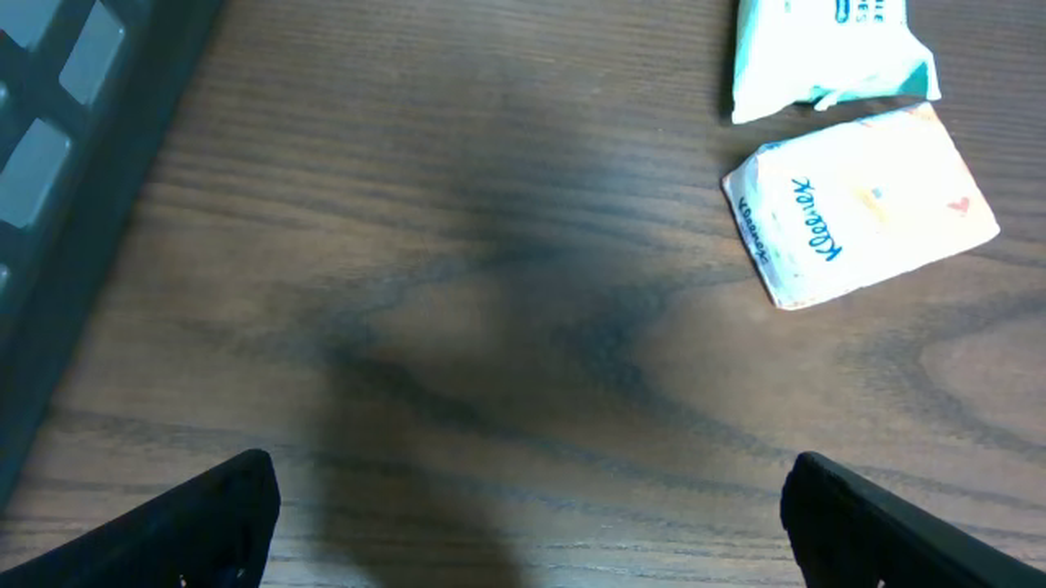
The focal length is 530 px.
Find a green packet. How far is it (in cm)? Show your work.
Pixel: (829, 51)
Opposite edges: (735, 62), (915, 40)
Span in the image = sqrt((915 - 735)^2 + (62 - 40)^2) = 181 px
Real span: about 6.3 cm
Distance = focal length * real span / span in the image = 530 * 6.3 / 181 = 18.4 cm
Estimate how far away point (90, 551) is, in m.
0.062
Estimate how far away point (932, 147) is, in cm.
18.1
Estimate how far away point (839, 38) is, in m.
0.184
